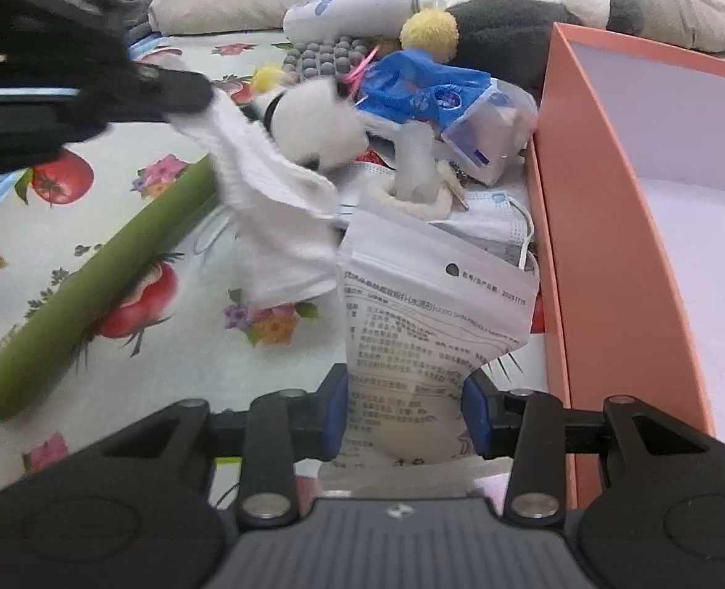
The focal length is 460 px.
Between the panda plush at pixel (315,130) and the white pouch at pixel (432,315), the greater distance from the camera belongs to the panda plush.
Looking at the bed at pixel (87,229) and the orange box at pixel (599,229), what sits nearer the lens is the orange box.
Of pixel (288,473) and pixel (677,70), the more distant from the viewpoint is pixel (677,70).
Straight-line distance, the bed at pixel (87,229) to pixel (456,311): 32cm.
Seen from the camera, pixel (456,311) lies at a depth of 13cm.
